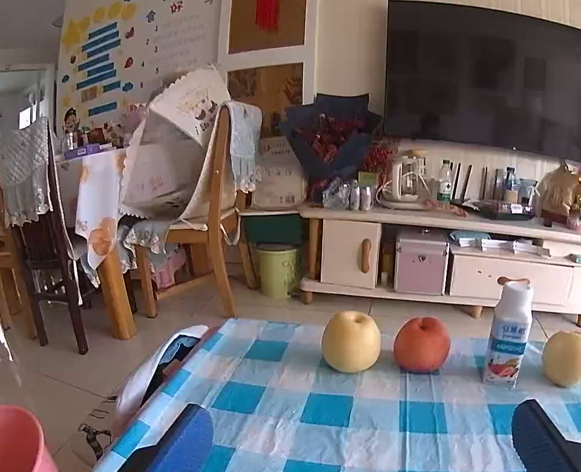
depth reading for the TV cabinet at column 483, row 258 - 1.38 m
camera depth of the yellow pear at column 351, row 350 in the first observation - 0.45 m
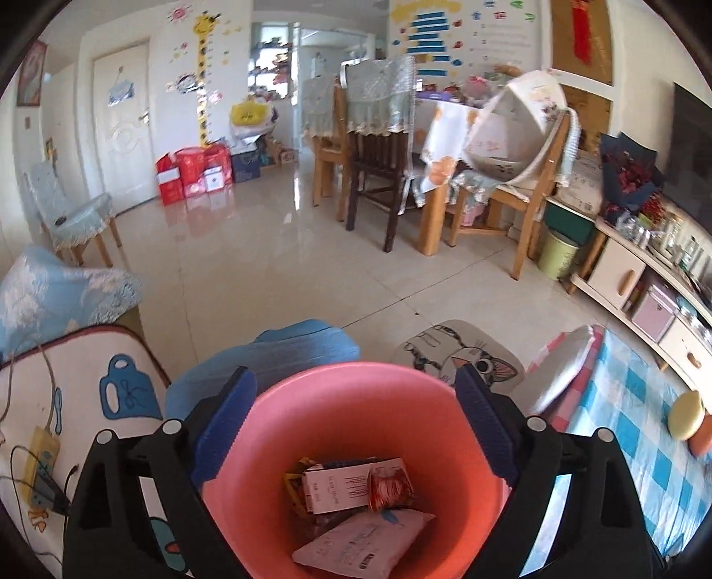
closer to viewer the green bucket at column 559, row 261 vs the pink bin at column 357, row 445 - the pink bin
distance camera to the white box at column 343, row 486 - 0.24 m
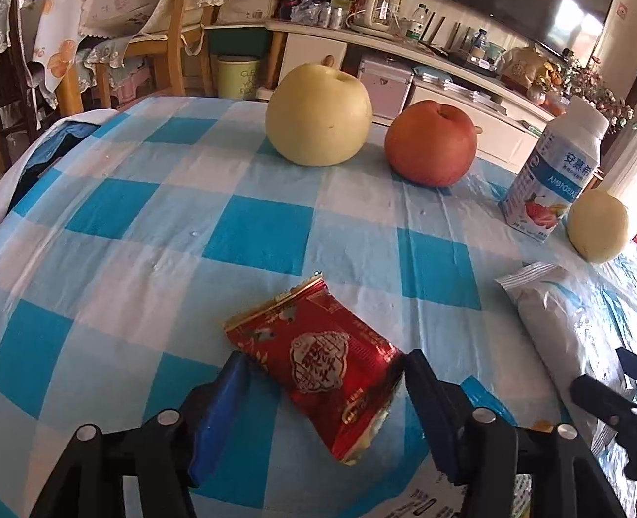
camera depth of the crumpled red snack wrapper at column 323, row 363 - 0.11 m
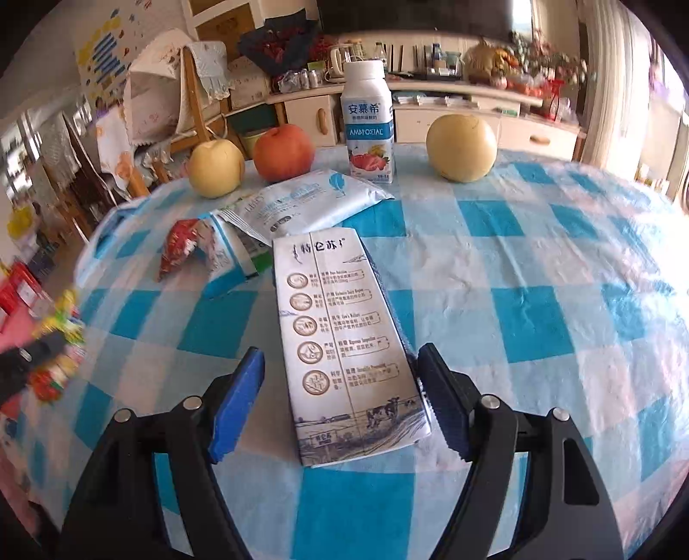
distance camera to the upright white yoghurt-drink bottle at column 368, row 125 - 0.23 m
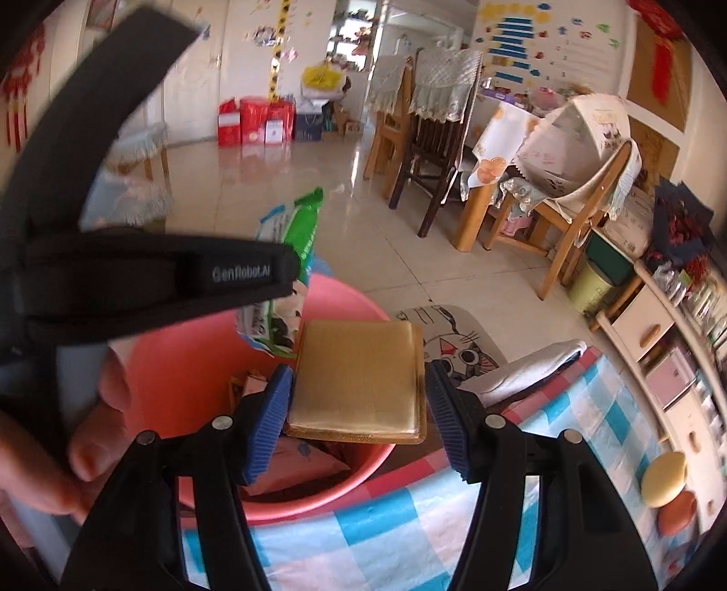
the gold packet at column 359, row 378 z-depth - 0.12 m
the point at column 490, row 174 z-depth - 1.05 m
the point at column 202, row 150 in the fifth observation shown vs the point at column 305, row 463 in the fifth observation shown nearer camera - the point at column 305, row 463 in the fifth observation shown
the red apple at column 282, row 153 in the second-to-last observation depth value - 0.28 m
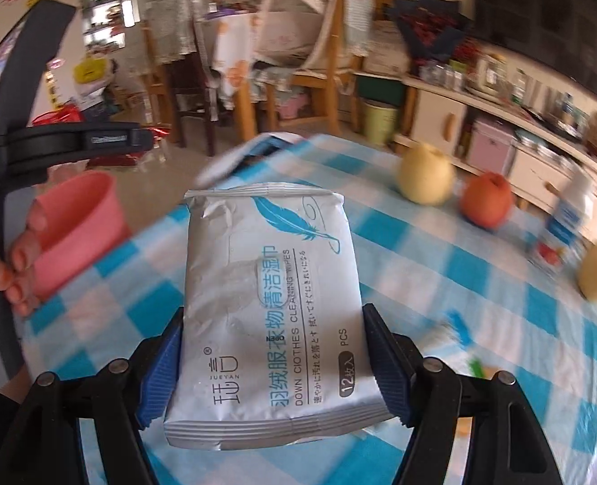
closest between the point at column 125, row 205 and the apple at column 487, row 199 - the apple at column 487, row 199
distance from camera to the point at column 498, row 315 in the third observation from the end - 0.15 m
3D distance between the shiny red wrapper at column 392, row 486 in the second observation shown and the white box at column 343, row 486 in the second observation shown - 0.05 m
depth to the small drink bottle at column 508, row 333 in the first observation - 0.39 m
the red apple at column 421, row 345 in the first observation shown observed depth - 0.44 m
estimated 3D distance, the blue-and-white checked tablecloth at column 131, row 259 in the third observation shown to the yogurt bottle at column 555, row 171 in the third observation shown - 0.31 m
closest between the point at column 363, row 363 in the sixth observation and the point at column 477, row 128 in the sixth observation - the point at column 363, row 363 in the sixth observation
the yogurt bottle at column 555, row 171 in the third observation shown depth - 0.18 m
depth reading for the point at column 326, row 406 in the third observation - 0.10 m
